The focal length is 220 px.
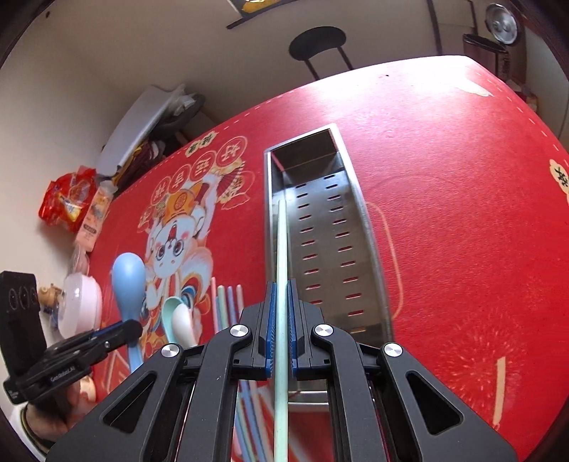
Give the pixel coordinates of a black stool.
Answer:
(317, 44)

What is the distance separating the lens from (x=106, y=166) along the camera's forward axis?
72.8cm

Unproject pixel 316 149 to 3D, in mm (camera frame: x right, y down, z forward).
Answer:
(45, -111, 262)

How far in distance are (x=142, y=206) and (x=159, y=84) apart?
35.74 inches

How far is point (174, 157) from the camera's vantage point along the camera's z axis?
0.517m

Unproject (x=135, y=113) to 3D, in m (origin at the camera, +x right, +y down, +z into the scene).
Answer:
(-0.742, -0.627, 0.812)

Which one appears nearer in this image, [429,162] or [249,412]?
[249,412]

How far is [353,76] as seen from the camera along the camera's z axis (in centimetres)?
33.5

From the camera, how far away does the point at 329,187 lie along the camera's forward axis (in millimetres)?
250

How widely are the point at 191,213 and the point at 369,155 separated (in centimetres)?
29.2

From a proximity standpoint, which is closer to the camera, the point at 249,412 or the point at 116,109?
the point at 249,412

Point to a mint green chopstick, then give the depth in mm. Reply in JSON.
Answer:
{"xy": [281, 242], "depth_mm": 141}

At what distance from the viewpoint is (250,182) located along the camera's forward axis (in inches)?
12.51

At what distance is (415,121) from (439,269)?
0.677 feet

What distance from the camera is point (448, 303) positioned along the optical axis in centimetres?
14.2

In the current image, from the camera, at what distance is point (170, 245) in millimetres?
349

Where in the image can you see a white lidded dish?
(80, 302)

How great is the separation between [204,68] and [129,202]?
0.814 m

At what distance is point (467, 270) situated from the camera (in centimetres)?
14.3

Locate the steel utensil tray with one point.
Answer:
[359, 227]
